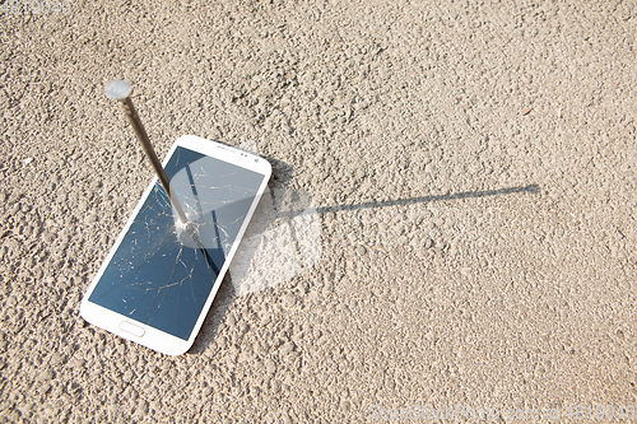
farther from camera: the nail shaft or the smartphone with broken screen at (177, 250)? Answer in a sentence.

That's the smartphone with broken screen.

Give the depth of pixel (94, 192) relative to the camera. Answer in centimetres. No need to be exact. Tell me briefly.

Roughly 41 cm.

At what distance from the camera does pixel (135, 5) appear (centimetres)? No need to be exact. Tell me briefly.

Roughly 48 cm from the viewpoint.

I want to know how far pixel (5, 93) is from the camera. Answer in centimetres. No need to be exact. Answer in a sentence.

Its depth is about 45 cm.

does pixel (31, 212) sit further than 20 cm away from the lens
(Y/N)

Y

